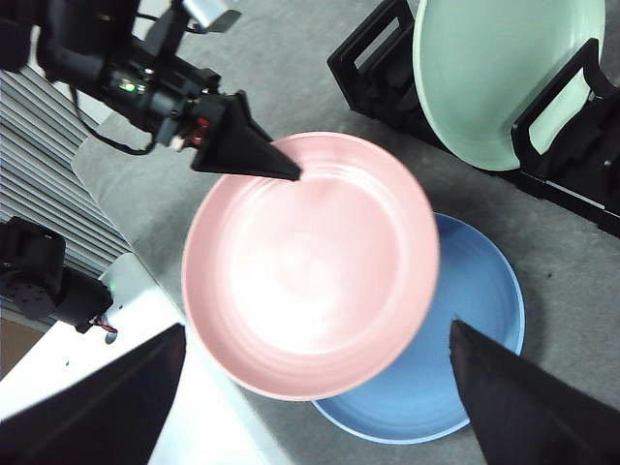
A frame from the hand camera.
In which direction and by how much should the end effector translate sideways to align with the green plate at <494, 78>? Give it in centimetres. Leave out the unit. Count right as positive.
Answer:
+15.1
Along the gripper's axis, how far is the green plate at <494, 78> ahead of the jaws? Give it in centimetres. Leave out the unit.
Answer:
29.3
